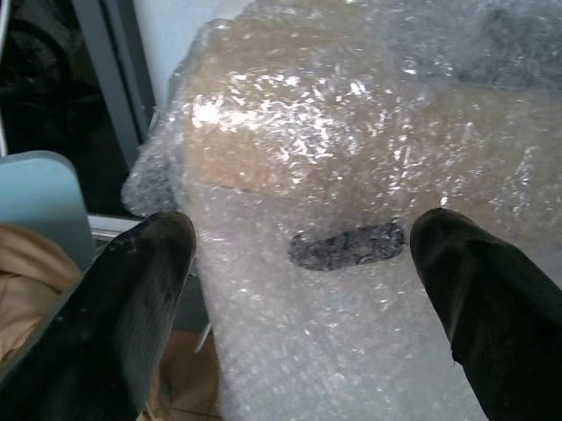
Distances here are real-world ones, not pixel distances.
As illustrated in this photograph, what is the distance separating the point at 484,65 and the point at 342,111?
1.99 inches

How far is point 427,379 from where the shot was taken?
0.19 meters

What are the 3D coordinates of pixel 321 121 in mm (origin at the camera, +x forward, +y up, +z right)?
(140, 34, 14)

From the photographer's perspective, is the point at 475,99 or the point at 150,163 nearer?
the point at 475,99

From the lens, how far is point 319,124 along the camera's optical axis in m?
0.14

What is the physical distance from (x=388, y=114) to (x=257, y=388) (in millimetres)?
213

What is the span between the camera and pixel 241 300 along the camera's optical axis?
20.8 centimetres

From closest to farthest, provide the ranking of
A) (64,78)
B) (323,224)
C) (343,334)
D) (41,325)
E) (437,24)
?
(41,325) < (437,24) < (323,224) < (343,334) < (64,78)

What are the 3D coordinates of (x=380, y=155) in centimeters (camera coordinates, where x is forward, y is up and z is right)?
(13.8, 2.1, 3.7)

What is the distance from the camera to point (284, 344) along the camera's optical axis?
0.21 metres

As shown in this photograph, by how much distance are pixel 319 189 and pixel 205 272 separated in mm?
99

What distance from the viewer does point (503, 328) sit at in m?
0.06

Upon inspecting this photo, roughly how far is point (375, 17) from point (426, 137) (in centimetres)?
5.1

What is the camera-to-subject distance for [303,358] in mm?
214

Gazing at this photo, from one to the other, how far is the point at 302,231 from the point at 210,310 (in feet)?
0.37

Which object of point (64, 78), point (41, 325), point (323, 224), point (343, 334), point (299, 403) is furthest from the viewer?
point (64, 78)

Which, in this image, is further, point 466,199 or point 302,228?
point 302,228

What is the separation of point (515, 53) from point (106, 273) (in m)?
0.14

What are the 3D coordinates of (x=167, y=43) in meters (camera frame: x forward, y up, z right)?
(0.702, 0.327, -0.229)

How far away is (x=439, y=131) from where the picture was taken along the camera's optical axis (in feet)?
0.43

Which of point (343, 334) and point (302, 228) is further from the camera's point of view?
point (343, 334)

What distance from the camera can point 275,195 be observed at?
159 mm

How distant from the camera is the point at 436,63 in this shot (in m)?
0.13
